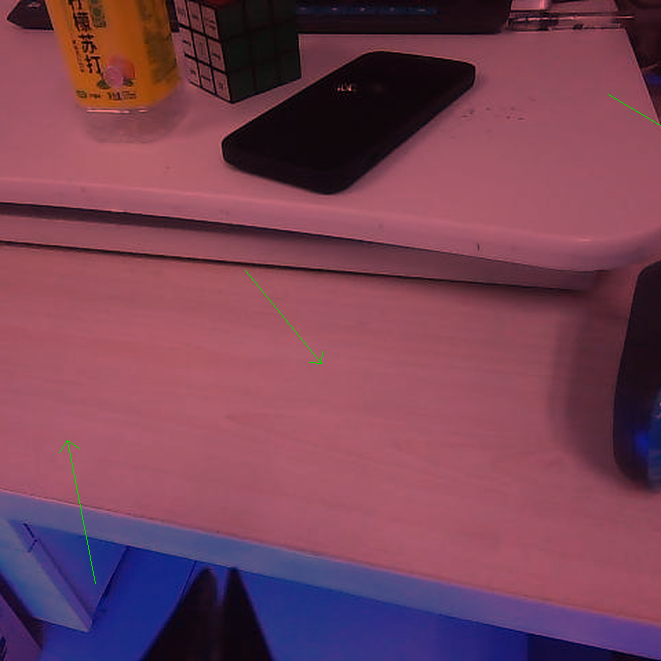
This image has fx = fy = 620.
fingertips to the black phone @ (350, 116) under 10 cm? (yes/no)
no
